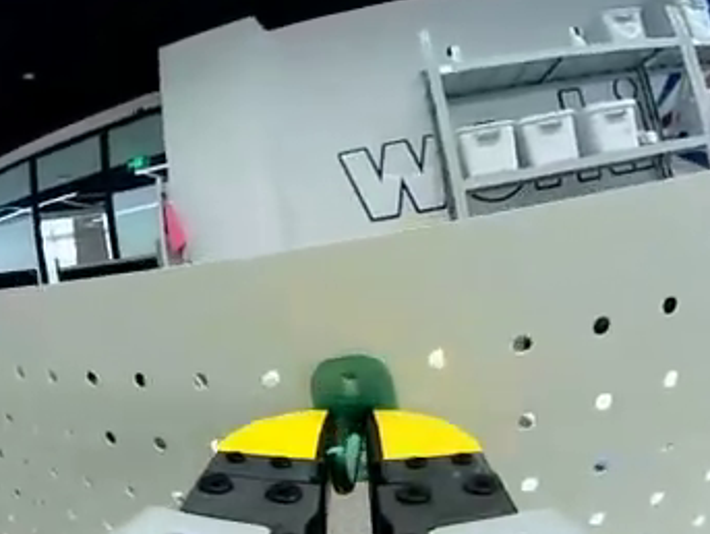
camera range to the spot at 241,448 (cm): 9
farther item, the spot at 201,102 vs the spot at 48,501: spot at 201,102
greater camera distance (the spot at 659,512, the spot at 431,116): spot at 431,116
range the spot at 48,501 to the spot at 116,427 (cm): 9
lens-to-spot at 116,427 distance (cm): 14
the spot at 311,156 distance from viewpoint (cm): 259
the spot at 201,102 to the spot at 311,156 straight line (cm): 81
